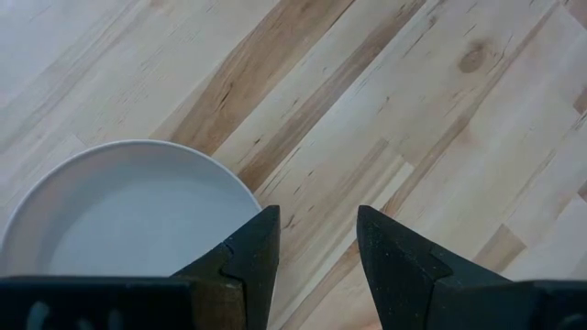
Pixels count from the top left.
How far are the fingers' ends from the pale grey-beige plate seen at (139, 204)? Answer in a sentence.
The pale grey-beige plate seen at (139, 204) sits 174 mm from the gripper's fingertips.
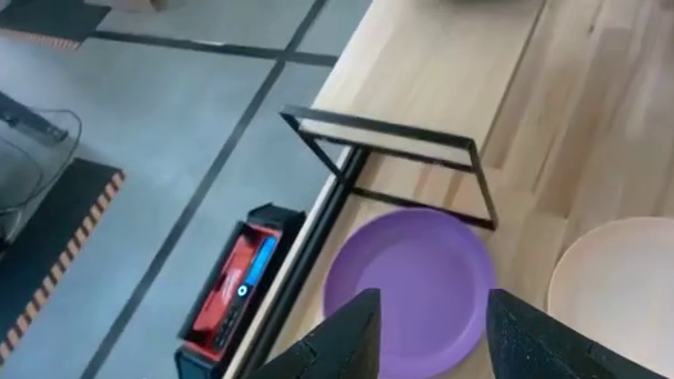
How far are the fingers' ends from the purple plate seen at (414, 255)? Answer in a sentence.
The purple plate seen at (414, 255) sits 388 mm from the gripper's fingertips.
